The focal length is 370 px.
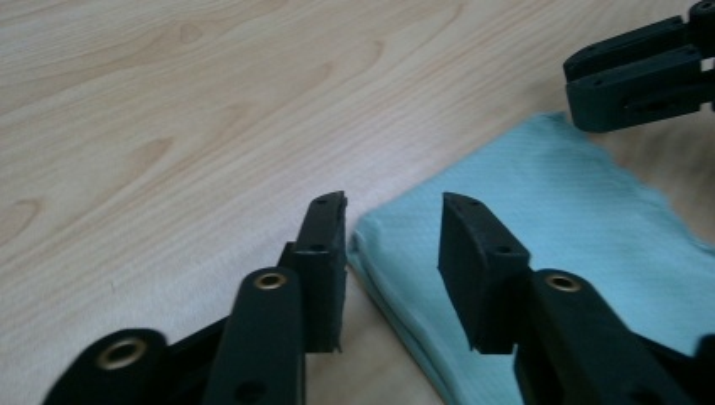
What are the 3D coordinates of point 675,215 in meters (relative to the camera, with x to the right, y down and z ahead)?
(0.134, 0.005, 0.154)

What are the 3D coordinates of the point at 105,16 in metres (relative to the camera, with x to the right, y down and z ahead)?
(-0.130, -0.096, 0.187)

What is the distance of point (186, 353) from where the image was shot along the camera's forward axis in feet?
0.210

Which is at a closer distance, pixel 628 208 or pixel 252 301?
pixel 252 301

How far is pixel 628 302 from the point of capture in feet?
0.438

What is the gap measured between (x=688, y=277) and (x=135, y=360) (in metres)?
0.182

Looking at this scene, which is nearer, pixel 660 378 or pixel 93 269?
pixel 660 378

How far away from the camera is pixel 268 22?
0.196m

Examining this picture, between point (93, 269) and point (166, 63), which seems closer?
point (93, 269)

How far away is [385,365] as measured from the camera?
0.119 m

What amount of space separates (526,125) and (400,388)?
0.424 feet

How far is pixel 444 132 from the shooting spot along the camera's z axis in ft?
0.553

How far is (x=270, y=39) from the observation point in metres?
0.189

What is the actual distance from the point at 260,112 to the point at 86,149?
0.234 ft

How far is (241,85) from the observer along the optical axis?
172mm

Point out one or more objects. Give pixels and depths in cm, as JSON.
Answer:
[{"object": "cloth", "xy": [542, 203], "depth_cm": 15.1}]

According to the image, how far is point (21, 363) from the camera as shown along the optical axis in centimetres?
11.0

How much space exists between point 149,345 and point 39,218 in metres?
0.112
